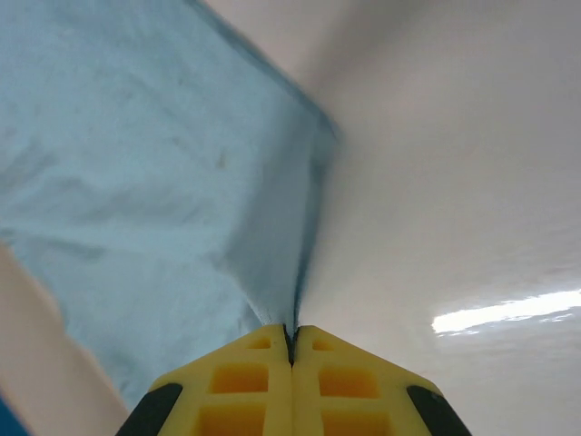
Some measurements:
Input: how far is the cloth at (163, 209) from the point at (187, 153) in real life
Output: 52 mm
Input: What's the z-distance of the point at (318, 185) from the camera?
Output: 172 mm
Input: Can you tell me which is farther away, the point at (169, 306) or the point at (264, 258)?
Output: the point at (169, 306)
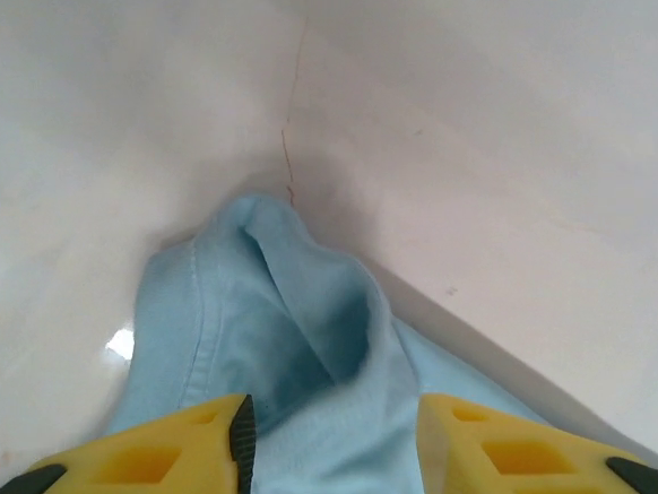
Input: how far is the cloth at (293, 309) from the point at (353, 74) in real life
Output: 75 mm
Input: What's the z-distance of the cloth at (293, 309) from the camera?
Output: 137 mm
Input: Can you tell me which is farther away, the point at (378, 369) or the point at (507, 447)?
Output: the point at (378, 369)
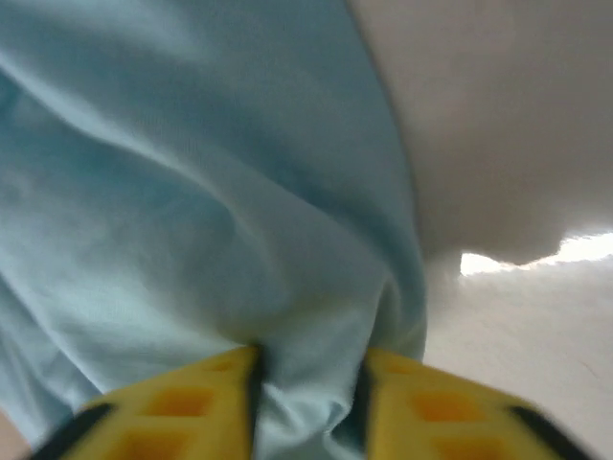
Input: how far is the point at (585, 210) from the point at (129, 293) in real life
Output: 120 mm
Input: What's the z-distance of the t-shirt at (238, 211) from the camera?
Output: 94 mm
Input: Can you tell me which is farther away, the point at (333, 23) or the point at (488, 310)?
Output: the point at (488, 310)
